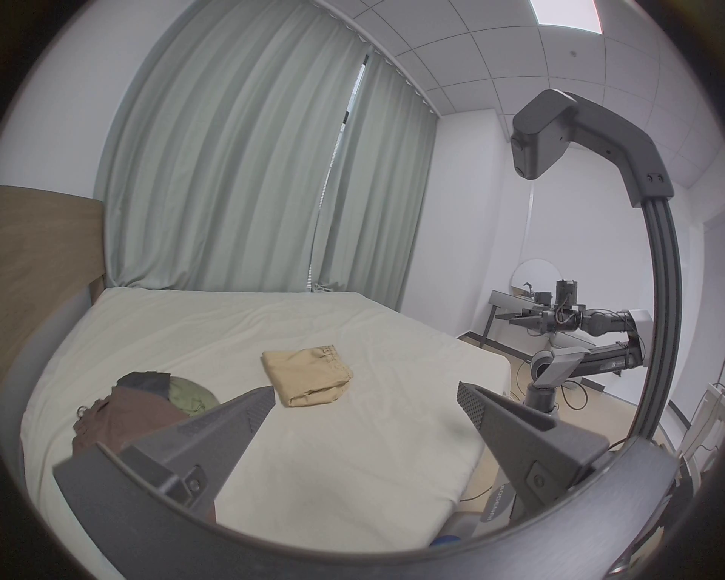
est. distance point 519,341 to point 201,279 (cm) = 328
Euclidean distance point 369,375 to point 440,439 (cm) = 32
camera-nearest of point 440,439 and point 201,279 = point 440,439
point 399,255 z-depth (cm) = 229
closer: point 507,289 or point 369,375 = point 369,375
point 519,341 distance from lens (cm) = 205
